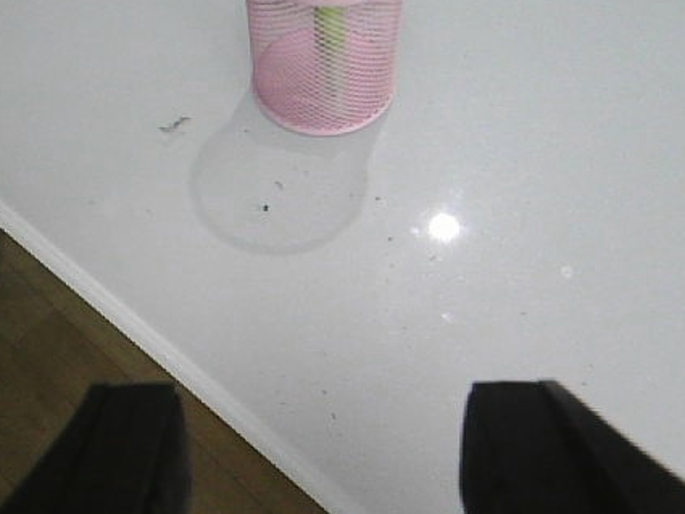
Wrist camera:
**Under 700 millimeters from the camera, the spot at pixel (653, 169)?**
Yes

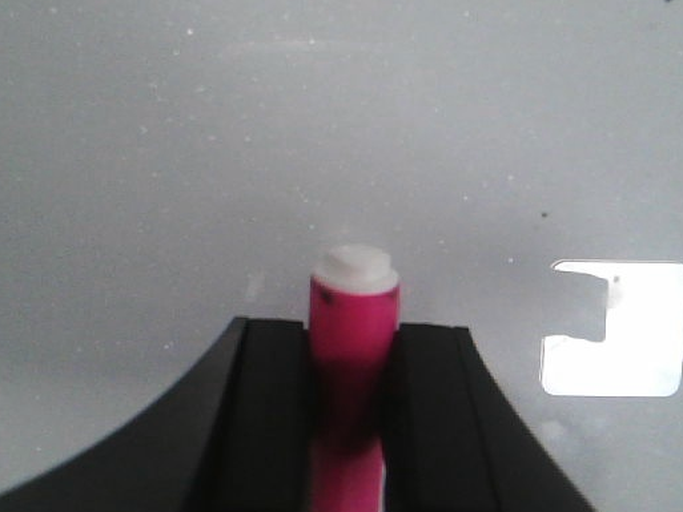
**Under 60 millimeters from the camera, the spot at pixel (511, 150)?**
No

